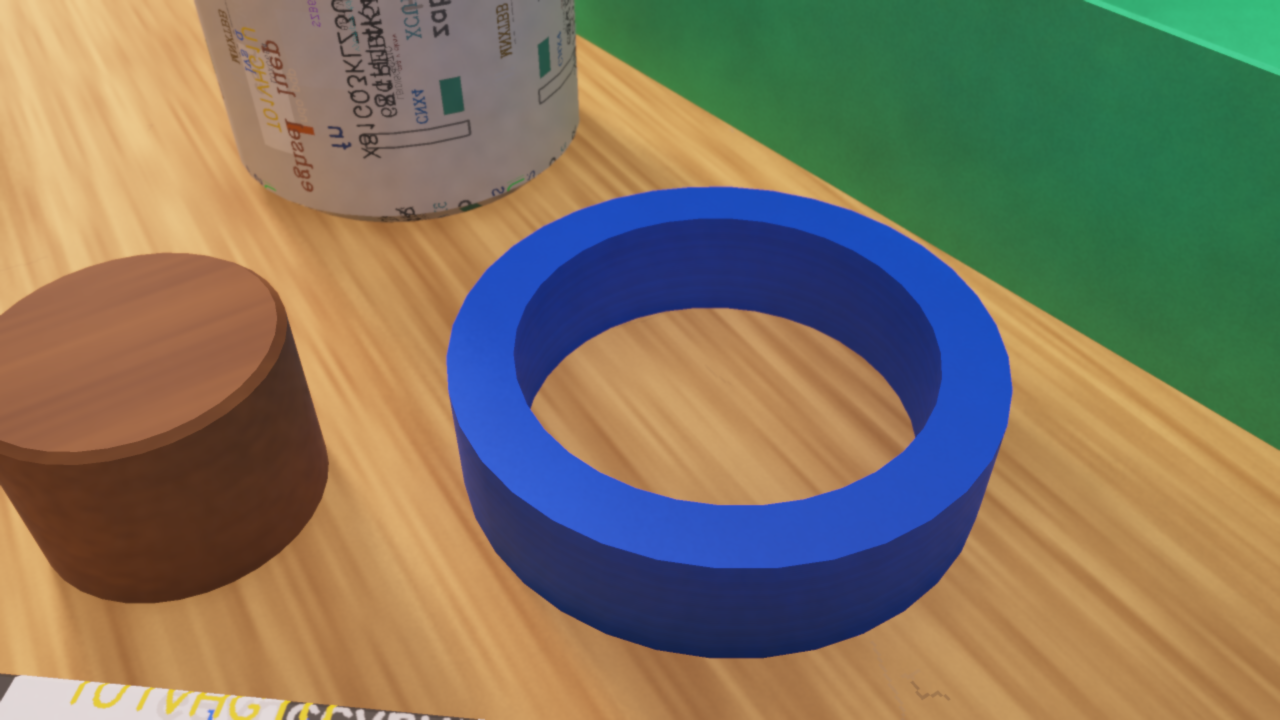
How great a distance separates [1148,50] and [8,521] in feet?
0.725

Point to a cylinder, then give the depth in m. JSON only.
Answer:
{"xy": [157, 426], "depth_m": 0.157}

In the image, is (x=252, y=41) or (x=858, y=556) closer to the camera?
(x=858, y=556)

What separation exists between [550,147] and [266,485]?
0.122 meters

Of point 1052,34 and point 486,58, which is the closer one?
point 1052,34

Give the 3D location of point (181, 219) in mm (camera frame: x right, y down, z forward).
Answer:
(-112, -34, 260)

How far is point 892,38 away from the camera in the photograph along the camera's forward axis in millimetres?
234

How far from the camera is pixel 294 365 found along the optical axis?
178 mm

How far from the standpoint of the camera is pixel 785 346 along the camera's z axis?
0.225m

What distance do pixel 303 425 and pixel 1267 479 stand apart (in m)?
0.176

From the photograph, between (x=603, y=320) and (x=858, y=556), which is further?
(x=603, y=320)

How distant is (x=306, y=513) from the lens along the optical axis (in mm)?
188

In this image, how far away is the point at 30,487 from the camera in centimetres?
15.9

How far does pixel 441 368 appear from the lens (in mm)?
221

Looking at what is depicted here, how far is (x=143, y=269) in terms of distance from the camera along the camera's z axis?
7.27 inches

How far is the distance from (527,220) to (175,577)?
12.1 centimetres

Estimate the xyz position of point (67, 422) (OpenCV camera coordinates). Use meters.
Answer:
(-0.085, 0.009, 0.158)

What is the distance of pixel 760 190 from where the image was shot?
0.741 feet
